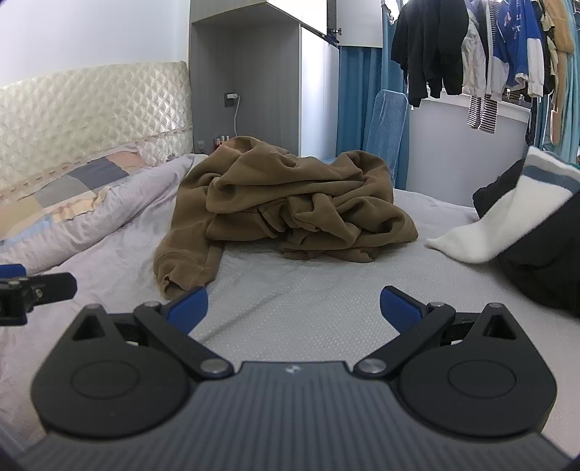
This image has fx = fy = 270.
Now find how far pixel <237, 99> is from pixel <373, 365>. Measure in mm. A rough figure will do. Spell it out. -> one thousand seven hundred ninety-eight millimetres
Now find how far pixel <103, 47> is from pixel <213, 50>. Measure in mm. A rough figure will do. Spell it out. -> seven hundred millimetres
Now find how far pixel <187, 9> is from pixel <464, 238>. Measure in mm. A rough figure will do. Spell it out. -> one thousand seven hundred twenty-three millimetres
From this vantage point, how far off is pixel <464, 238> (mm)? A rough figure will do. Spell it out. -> four hundred forty millimetres
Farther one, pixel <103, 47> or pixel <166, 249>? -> pixel <103, 47>
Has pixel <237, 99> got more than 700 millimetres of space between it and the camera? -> yes
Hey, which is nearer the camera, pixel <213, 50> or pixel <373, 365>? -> pixel <373, 365>
